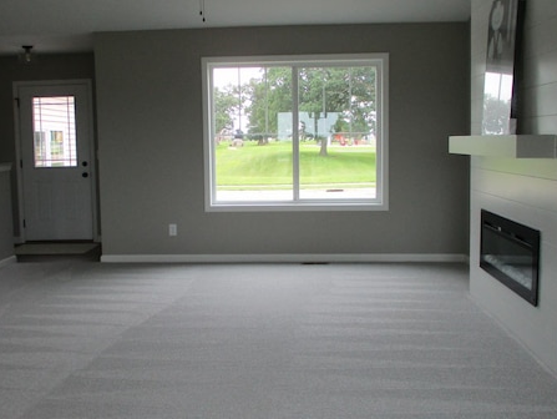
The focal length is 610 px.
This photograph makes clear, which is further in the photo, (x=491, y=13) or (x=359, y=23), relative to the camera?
(x=359, y=23)

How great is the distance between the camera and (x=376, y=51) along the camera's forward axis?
6365 mm

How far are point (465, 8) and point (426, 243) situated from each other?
93.2 inches

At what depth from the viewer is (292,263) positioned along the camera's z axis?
6409 mm

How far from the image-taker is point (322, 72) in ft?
21.3

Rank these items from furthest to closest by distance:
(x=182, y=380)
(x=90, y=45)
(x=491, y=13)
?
(x=90, y=45) → (x=491, y=13) → (x=182, y=380)

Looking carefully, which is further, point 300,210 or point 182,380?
point 300,210

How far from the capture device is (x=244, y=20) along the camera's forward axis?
612cm

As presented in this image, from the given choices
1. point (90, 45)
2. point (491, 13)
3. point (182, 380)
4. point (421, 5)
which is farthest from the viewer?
point (90, 45)

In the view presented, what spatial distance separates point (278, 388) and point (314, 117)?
386cm

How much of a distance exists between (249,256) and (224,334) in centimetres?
250

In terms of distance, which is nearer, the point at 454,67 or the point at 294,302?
the point at 294,302

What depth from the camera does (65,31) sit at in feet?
20.5

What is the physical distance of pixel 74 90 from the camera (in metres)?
7.70

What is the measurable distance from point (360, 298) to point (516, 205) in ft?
5.07

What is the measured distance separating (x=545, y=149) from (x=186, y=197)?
4061mm

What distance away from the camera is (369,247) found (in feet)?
21.5

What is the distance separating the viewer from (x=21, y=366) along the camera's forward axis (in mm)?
3525

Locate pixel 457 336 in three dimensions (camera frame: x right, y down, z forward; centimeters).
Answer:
(117, 82, 407)

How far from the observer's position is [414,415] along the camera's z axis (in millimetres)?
2910

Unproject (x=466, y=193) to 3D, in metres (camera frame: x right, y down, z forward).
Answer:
(1.96, -0.16, 6.47)

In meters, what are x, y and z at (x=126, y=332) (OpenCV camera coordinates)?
(-1.04, 0.84, 4.14)

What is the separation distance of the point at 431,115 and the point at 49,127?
15.6 feet
